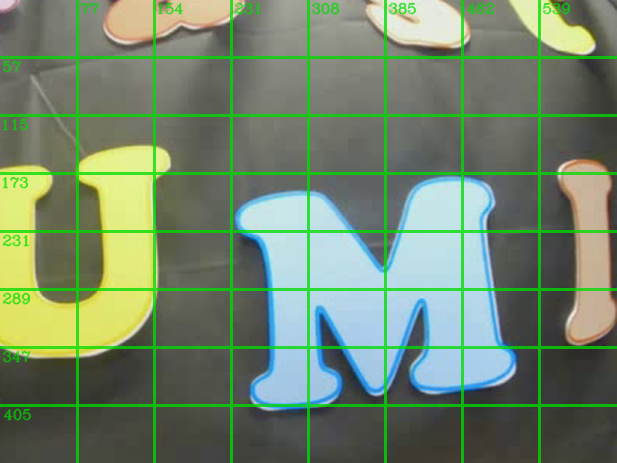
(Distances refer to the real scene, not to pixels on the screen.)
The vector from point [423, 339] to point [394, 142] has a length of 13.9 in.
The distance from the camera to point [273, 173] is 30.4 in.
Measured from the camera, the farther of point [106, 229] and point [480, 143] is point [480, 143].
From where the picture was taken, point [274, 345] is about 26.7 in away.
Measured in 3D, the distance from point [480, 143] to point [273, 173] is 15.4 in.
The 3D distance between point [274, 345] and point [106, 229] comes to 13.0 in.
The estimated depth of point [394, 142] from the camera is 32.2 in.
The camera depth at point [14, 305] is 26.3 in.
